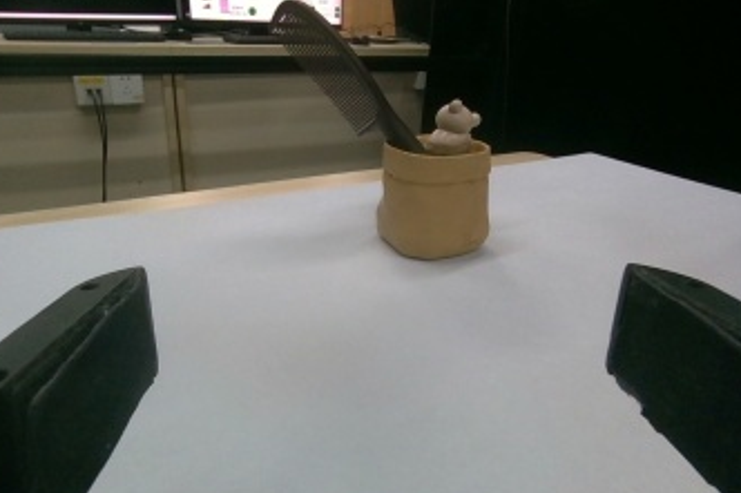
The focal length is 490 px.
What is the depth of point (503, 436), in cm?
20.6
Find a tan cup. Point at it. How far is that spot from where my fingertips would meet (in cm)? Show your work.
Where the fingertips would meet: at (374, 287), depth ≈ 11.4 cm
Tan cup: at (436, 186), depth ≈ 32.5 cm
Ahead = object depth - fingertip depth = 32.5 - 11.4 = 21.1 cm
Right of the fingertips ≈ 5.9 cm
Down from the fingertips ≈ -5.4 cm
Total distance = sqrt(ahead^2 + right^2 + down^2) = sqrt(21.1^2 + 5.9^2 + (-5.4)^2) = 22.6 cm
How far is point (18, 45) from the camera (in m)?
1.14
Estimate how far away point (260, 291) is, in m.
0.30
